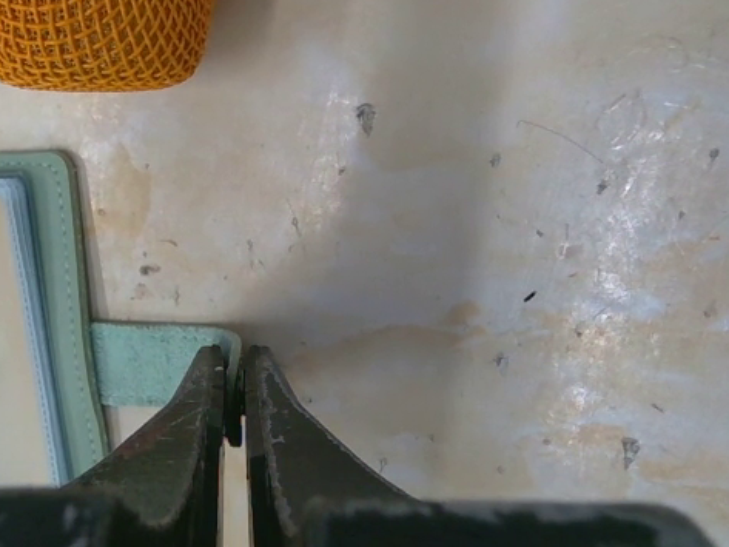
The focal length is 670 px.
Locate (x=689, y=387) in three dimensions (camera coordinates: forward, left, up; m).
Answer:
(0.137, -0.061, -0.022)

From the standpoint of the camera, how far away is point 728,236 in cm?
12.9

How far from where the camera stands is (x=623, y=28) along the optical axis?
0.12 m

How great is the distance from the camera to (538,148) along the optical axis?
12.9 cm

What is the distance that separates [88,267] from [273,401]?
0.07 m

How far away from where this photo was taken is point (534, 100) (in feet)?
0.42

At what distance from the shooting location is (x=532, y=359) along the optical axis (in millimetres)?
140

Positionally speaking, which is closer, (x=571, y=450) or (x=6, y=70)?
(x=6, y=70)

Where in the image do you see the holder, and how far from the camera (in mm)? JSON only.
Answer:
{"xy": [53, 295], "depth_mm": 148}

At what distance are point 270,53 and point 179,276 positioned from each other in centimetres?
5.3

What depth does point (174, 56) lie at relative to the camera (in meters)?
0.11

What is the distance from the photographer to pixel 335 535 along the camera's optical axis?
33 mm

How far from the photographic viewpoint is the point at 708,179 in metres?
0.13

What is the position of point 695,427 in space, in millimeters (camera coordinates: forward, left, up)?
(139, -63, -30)

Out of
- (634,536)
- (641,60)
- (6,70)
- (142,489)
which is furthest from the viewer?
(641,60)

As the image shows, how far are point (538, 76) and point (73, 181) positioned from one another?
100 millimetres

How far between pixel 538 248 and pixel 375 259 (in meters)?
0.03

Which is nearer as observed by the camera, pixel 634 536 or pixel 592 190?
pixel 634 536
